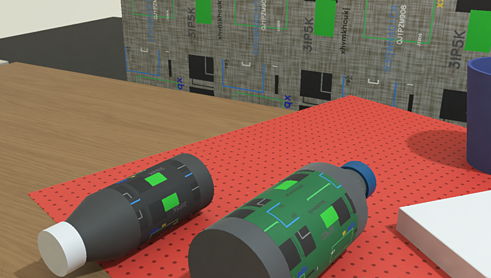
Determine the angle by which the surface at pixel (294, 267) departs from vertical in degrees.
20°

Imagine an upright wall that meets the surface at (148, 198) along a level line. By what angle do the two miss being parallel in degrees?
44°

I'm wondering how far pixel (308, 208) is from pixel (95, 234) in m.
0.13 metres

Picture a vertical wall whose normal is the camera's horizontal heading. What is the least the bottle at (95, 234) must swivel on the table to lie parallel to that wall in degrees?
53°

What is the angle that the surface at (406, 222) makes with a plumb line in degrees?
0°

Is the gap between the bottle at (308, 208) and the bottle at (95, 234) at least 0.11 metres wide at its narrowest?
no

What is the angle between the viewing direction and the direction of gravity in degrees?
68°

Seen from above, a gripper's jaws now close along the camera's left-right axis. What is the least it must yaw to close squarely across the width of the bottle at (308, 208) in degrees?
37°

